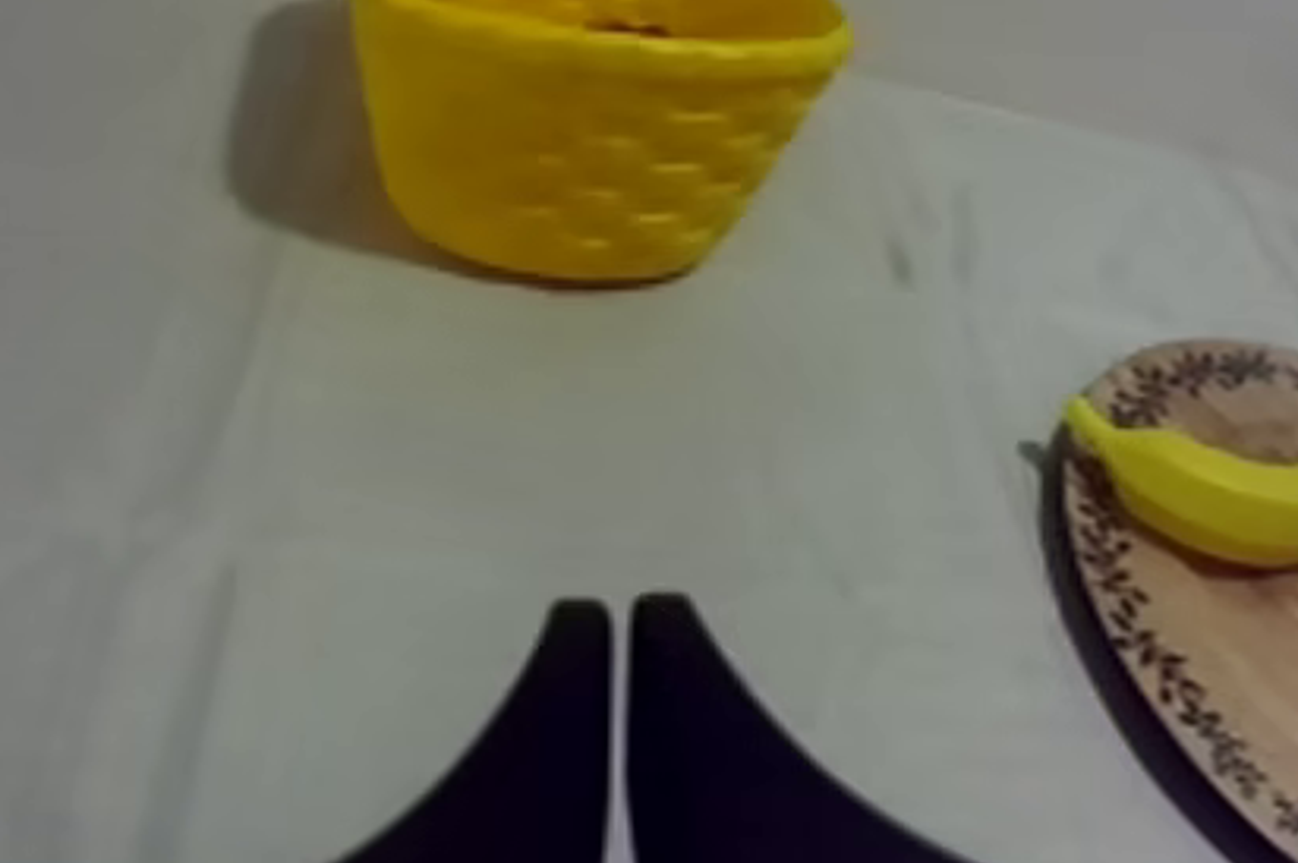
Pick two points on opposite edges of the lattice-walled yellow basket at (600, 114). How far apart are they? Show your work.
Actual size ≈ 16.6 cm
Edge pixels: (356, 25), (807, 100)
Apparent size = √((807 − 356)² + (100 − 25)²) = 457 px
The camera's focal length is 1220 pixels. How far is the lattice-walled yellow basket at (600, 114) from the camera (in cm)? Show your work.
Distance = focal length × actual size / apparent size = 1220 × 16.6 / 457 = 44.3 cm
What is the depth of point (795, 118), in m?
0.450
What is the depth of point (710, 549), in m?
0.389
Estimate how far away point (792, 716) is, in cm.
34.1
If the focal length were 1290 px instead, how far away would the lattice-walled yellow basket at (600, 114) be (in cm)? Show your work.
Distance = focal length × actual size / apparent size = 1290 × 16.6 / 457 = 46.9 cm
